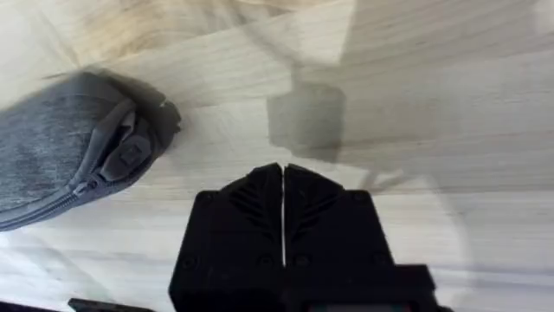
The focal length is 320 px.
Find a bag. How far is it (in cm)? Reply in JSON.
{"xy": [80, 150], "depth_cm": 19.5}
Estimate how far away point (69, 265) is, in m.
0.481
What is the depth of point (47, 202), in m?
0.201
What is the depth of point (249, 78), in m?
0.198
